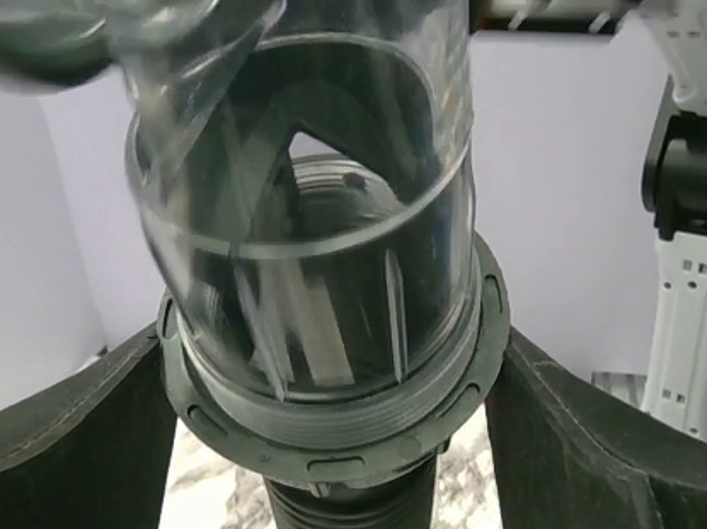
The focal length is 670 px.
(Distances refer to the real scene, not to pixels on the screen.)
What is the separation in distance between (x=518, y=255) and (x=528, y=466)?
0.750m

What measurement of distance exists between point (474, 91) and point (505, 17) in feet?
2.017

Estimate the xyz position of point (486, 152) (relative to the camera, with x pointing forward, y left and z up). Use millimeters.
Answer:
(784, -157, 133)

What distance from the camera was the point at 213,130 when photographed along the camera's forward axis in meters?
0.088

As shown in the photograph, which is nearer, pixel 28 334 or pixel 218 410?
pixel 218 410

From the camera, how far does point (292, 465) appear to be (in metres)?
0.106

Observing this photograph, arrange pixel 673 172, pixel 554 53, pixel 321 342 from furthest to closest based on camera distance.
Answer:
1. pixel 554 53
2. pixel 673 172
3. pixel 321 342

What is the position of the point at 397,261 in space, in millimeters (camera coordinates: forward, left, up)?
(99, -7, 1)

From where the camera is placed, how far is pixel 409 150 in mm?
94

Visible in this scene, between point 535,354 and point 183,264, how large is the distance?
0.066 metres

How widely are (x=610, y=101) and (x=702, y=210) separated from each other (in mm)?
318

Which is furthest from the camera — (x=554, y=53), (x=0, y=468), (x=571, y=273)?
(x=571, y=273)

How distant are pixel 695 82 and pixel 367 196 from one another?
14.32 inches

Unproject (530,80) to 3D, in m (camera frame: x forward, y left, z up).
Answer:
(0.734, -0.197, 0.204)

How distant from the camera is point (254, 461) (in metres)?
0.108

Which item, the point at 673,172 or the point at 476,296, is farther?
the point at 673,172

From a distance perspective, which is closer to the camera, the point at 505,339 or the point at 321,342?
the point at 321,342

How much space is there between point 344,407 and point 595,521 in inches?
1.66

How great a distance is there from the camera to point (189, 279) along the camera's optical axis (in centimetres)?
10.1

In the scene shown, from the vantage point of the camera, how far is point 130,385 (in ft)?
0.367

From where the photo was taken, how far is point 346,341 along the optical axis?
0.102 metres

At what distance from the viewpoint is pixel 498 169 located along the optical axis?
0.789m

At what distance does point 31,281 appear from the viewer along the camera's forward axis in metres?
0.924
